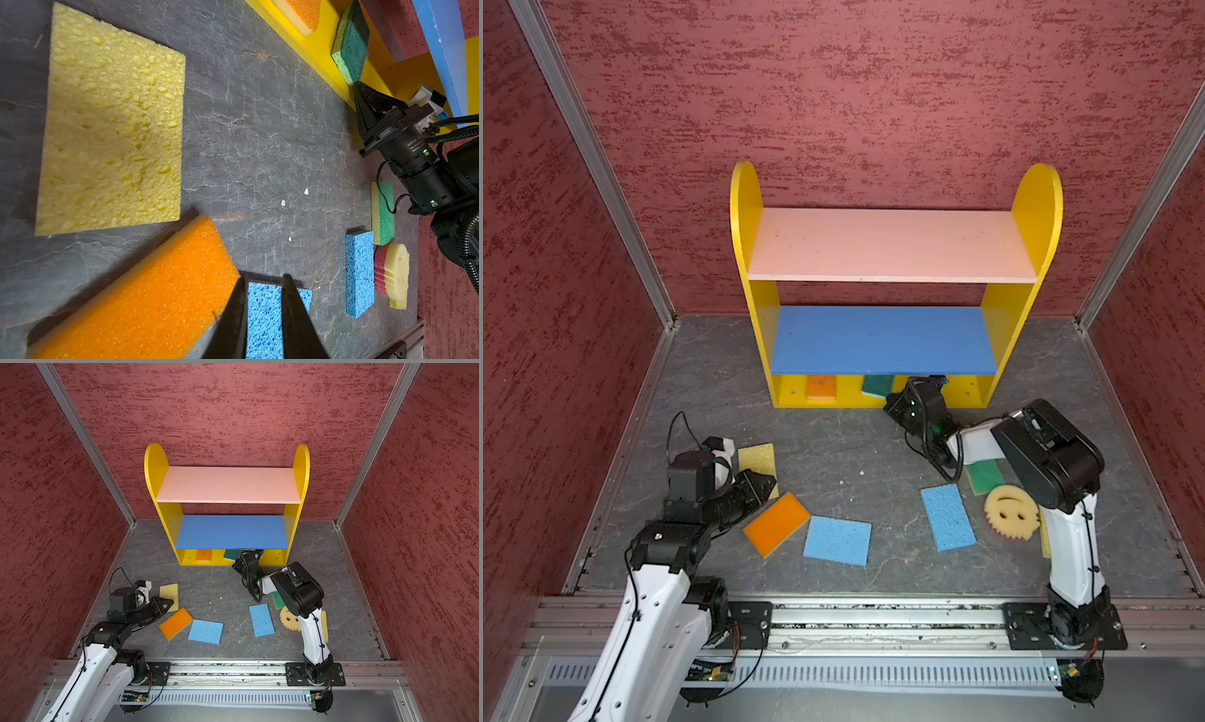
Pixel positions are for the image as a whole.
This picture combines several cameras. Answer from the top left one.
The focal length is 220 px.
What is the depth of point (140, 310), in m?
0.141
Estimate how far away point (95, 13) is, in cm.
14.7
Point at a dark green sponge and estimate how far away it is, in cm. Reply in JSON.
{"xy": [351, 42], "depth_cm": 34.5}
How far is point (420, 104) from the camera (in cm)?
35.1
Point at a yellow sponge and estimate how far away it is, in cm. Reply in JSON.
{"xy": [110, 120], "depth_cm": 13.7}
